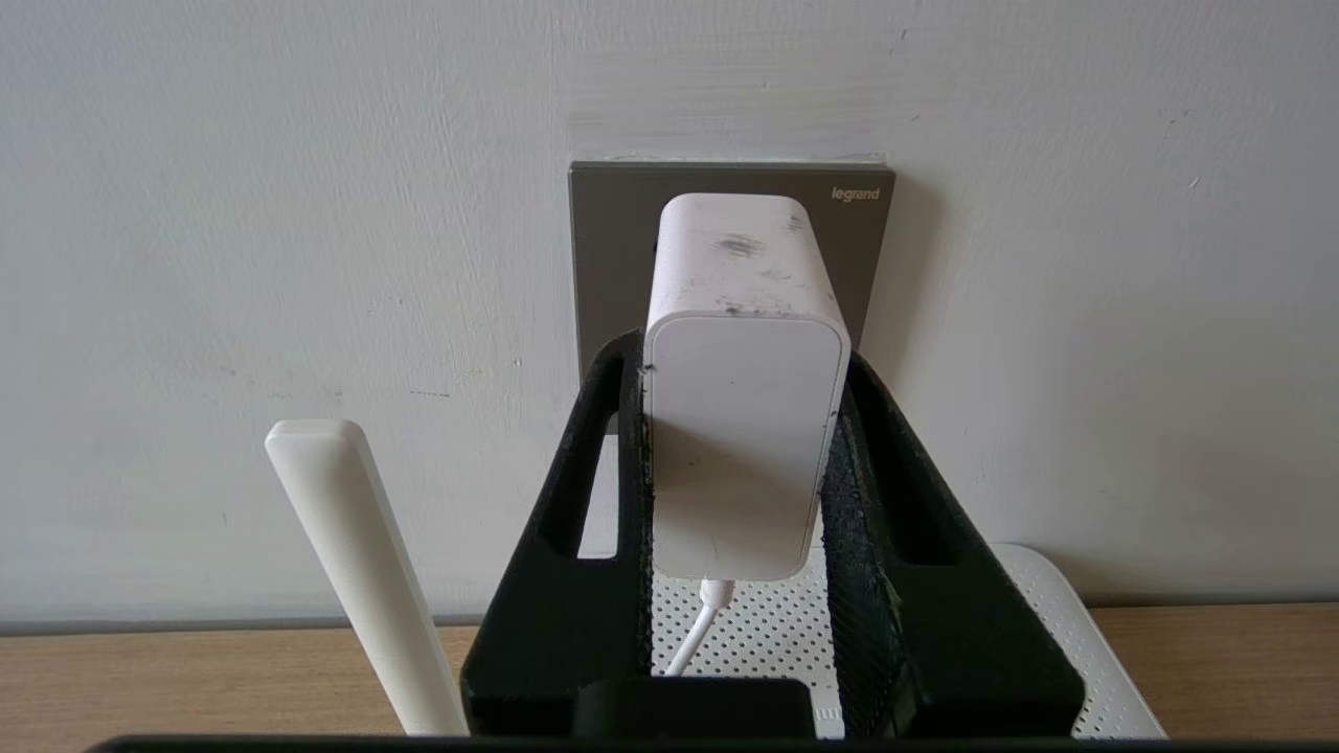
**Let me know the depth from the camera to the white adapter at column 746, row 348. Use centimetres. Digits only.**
9

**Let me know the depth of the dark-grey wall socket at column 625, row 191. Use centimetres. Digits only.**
18

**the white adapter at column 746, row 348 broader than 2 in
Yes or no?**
no

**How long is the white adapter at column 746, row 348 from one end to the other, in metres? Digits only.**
0.07

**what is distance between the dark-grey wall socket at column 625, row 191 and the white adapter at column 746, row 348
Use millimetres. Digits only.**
99

